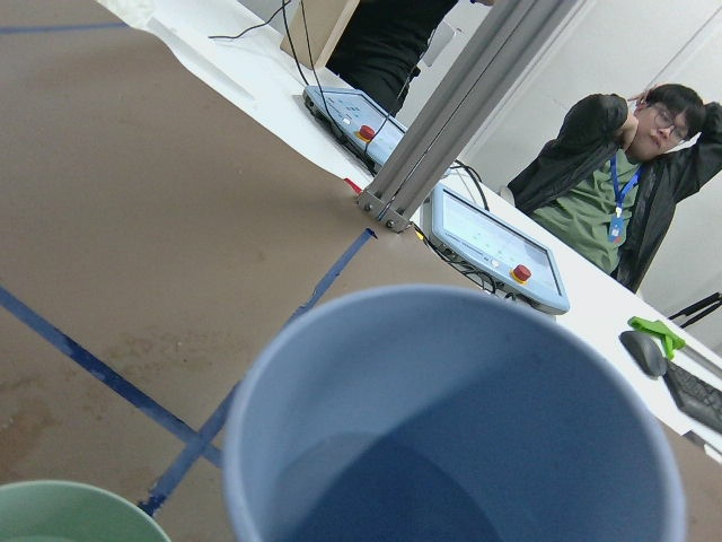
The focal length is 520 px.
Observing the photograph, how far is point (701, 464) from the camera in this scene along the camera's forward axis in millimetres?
629

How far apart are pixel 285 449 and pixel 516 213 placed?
1.175 metres

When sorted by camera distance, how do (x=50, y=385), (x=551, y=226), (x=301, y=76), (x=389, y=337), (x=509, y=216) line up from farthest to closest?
(x=551, y=226) > (x=509, y=216) > (x=301, y=76) > (x=50, y=385) > (x=389, y=337)

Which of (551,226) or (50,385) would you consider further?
(551,226)

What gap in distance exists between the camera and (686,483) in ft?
1.904

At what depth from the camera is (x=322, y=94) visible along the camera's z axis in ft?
3.308

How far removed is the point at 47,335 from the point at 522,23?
0.468 metres

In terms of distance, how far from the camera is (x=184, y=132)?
0.549m

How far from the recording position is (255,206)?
52.2 centimetres

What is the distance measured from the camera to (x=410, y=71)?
1.550 meters

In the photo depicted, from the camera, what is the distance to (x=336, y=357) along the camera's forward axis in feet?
0.531

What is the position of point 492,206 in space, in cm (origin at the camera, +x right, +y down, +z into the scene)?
(29.7, -14.4, 119.1)

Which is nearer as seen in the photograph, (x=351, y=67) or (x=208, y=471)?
(x=208, y=471)

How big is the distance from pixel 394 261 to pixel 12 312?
372 mm

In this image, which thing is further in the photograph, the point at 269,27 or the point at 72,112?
the point at 269,27

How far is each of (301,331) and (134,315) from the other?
25.2 cm

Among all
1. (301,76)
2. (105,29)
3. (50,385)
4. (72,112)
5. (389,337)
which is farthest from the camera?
(301,76)

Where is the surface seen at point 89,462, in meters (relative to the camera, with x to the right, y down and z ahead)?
(-0.144, 0.102, 0.275)

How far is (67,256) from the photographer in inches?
14.20

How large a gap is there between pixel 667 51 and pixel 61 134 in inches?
89.81

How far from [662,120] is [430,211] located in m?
1.056

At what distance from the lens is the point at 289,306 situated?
0.444 m

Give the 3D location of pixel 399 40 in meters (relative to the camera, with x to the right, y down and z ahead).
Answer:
(0.108, -0.657, 1.497)
